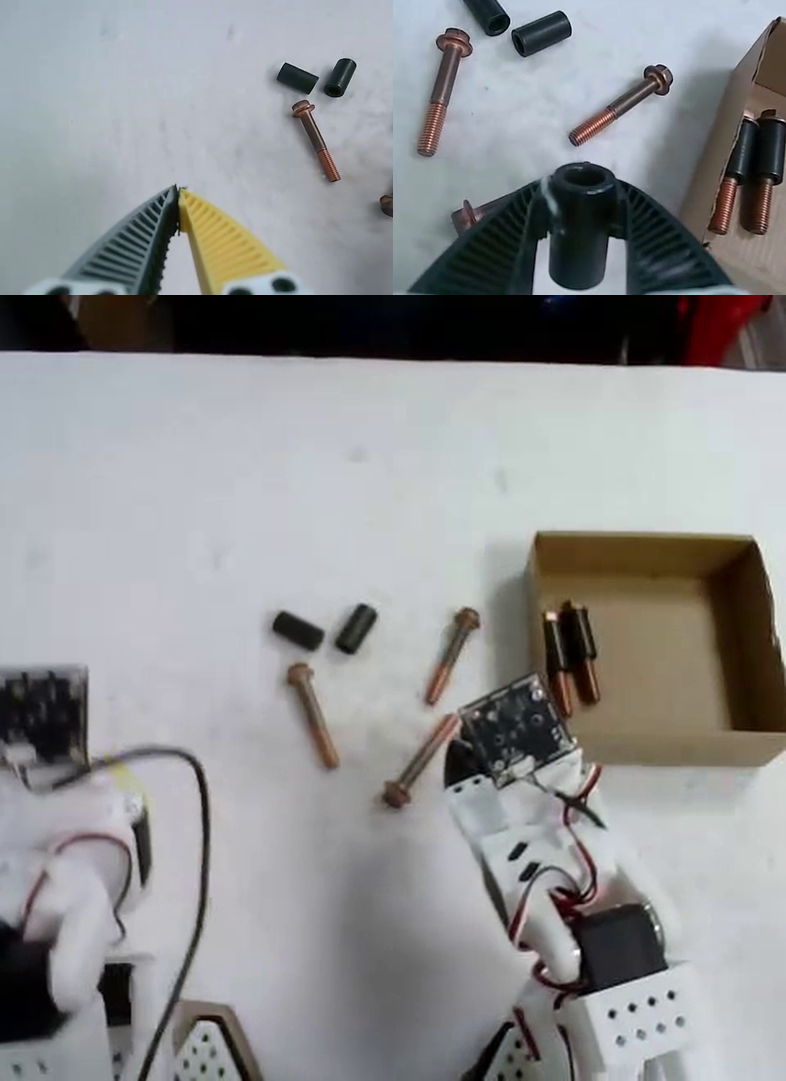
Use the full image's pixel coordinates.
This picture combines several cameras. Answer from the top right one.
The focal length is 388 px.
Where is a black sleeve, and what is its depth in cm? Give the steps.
Pixel: (583, 237)
Endpoints: (579, 162), (592, 287)
Apparent span = sqrt((592 - 579)^2 + (287 - 162)^2) = 126 px
Physical span: about 4.2 cm
Distance from the camera = focal length * physical span / apparent span = 388 * 4.2 / 126 = 12.9 cm
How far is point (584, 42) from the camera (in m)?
0.260
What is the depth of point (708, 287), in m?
0.083
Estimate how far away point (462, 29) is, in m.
0.226
